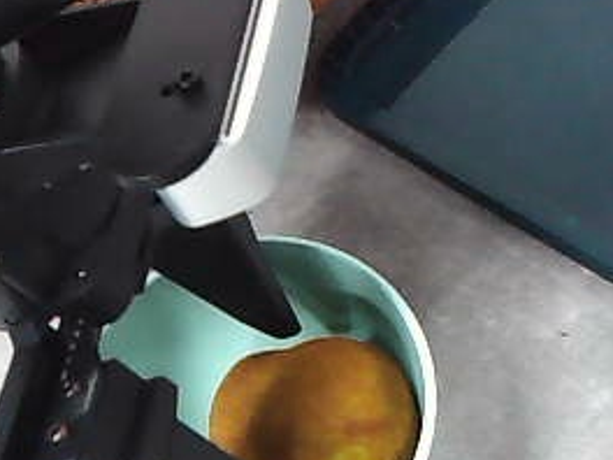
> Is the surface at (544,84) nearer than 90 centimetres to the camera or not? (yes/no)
Yes
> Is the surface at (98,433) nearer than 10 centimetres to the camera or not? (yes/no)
No
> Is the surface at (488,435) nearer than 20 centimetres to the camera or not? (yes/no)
No
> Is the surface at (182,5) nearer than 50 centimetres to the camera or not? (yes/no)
Yes
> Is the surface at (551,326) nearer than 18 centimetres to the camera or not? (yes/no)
No
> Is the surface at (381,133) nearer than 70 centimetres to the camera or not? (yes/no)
Yes
